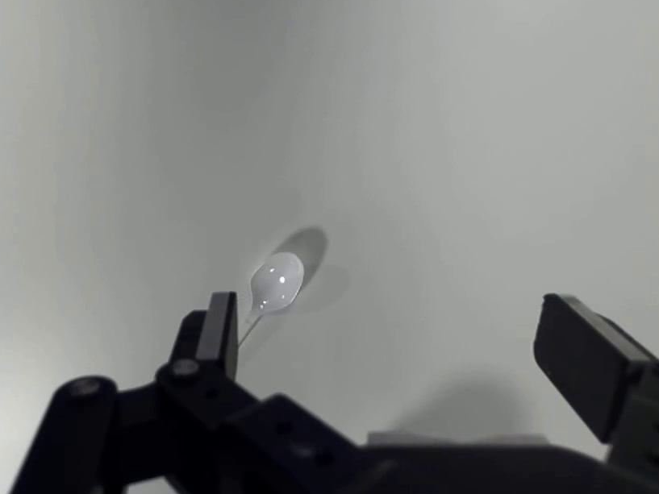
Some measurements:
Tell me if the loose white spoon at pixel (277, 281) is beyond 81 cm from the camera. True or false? False.
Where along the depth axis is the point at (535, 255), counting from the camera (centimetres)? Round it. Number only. 42
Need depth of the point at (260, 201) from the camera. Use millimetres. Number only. 414
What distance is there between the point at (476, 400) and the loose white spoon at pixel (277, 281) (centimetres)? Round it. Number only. 18
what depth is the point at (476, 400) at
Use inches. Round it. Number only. 18
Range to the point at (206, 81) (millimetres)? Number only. 393
